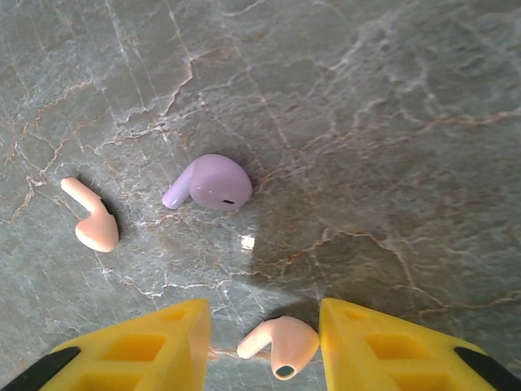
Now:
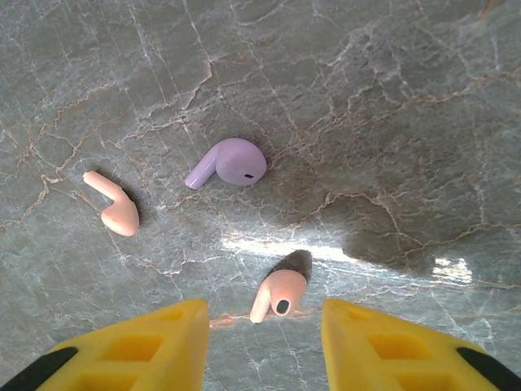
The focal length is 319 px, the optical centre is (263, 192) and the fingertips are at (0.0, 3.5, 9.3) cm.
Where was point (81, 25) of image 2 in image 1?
[56, 14]
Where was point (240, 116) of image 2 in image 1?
[224, 128]
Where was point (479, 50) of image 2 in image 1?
out of view
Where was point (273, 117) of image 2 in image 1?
[262, 131]
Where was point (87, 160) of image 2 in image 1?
[68, 165]
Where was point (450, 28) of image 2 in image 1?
[502, 21]
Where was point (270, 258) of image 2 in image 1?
[257, 295]
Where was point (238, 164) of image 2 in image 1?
[214, 187]
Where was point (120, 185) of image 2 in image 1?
[100, 195]
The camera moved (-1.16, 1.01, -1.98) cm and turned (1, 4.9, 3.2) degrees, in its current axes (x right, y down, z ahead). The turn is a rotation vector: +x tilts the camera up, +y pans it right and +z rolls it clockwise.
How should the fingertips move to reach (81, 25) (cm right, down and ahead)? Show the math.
In image 1: (56, 14)
Lens distortion: small
Without the rotation = (56, 14) rotated by (-1, -4.9, -3.2) degrees = (7, 23)
Shift in x = 7 - 81 = -74 px
Pixels from centre = 7 - 263 = -256 px
Depth = (focal length * move right - pixels from centre * move ahead) / shift = (319 * (-1.16) - (-256) * (-1.98)) / (-74) = (-370.04 - 506.88) / (-74) = -876.92 / (-74) = 11.9 cm
Right of the camera = (x - centre x) * depth / focal length = (81 - 263) * 11.9 / 319 = -6.8 cm
Down from the camera = (y - centre y) * depth / focal length = (25 - 192) * 11.9 / 319 = -6.2 cm
Offset = (right, down, depth) - fingertips = (-6.8, -6.2, 11.9) - (0.0, 3.5, 9.3) = (-6.8, -9.7, 2.6) cm
Between the fingers? no
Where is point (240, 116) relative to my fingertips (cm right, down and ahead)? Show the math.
In image 1: (224, 128)
Lens distortion: small
Without the rotation = (224, 128) rotated by (-1, -4.9, -3.2) degrees = (193, 136)
Shift in x = 193 - 240 = -47 px
Pixels from centre = 193 - 263 = -70 px
Depth = (focal length * move right - pixels from centre * move ahead) / shift = (319 * (-1.16) - (-70) * (-1.98)) / (-47) = (-370.04 - 138.6) / (-47) = -508.64 / (-47) = 10.8 cm
Right of the camera = (x - centre x) * depth / focal length = (240 - 263) * 10.8 / 319 = -0.8 cm
Down from the camera = (y - centre y) * depth / focal length = (116 - 192) * 10.8 / 319 = -2.6 cm
Offset = (right, down, depth) - fingertips = (-0.8, -2.6, 10.8) - (0.0, 3.5, 9.3) = (-0.8, -6.1, 1.5) cm
Between the fingers? no
